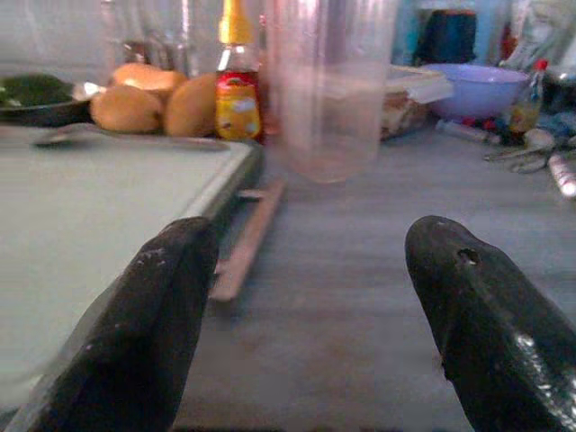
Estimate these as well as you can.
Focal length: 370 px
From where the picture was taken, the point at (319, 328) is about 18.0 cm away.
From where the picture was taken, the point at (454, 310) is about 7.2 cm away.
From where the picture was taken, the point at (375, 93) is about 30.7 cm away.
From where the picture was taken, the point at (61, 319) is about 15.4 cm away.
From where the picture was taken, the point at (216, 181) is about 27.3 cm away.
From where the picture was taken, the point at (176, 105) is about 38.4 cm away.
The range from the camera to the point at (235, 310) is 18.8 cm.
